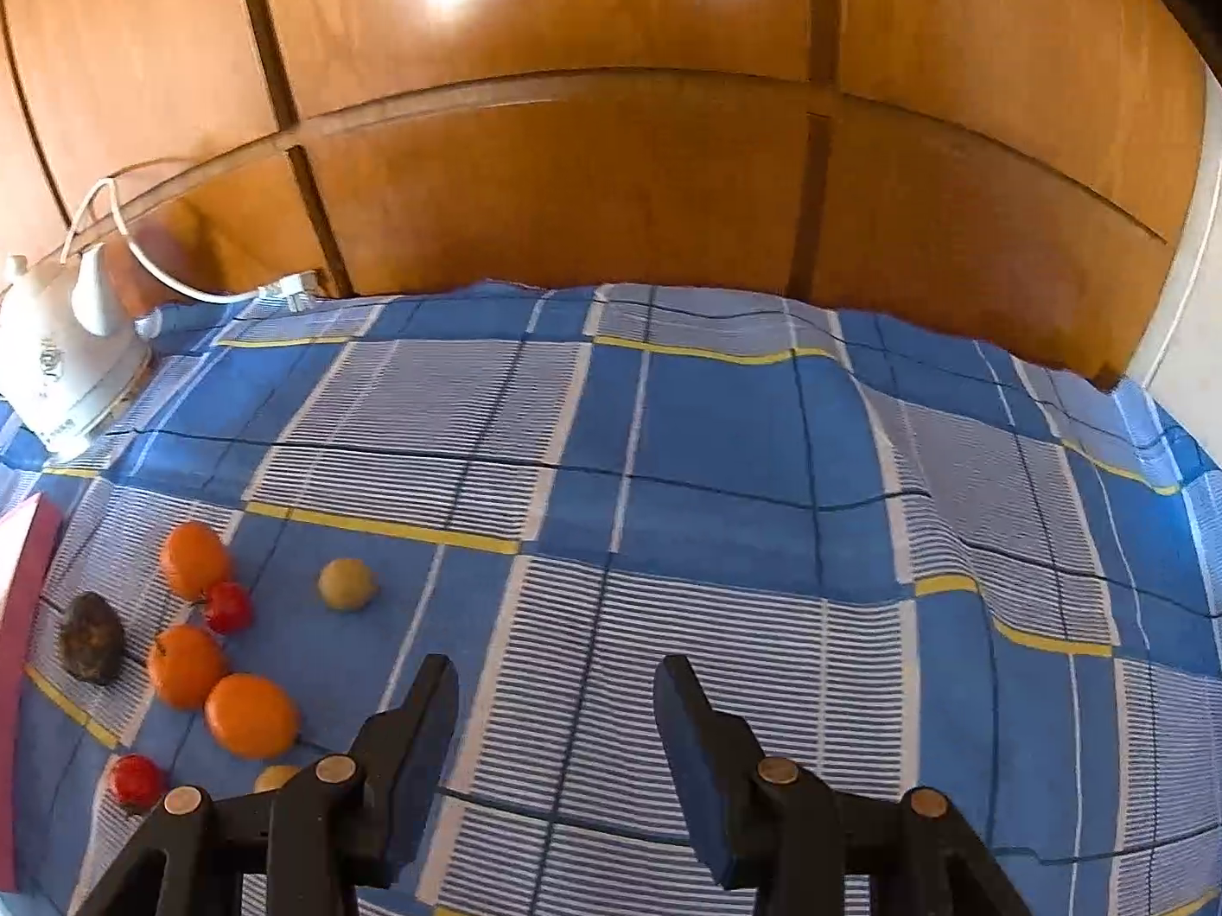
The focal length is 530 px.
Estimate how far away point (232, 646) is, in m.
0.217
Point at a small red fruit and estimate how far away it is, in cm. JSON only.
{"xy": [226, 602], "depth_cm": 21.0}
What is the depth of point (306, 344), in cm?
36.4
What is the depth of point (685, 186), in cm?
30.3
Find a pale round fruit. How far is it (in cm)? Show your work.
Location: (346, 583)
Edges: (347, 558), (347, 611)
Size in the image = 611 - 558 = 53 px
Real size ~ 2.3 cm
Depth = focal length * real size / size in the image = 530 * 2.3 / 53 = 23.0 cm
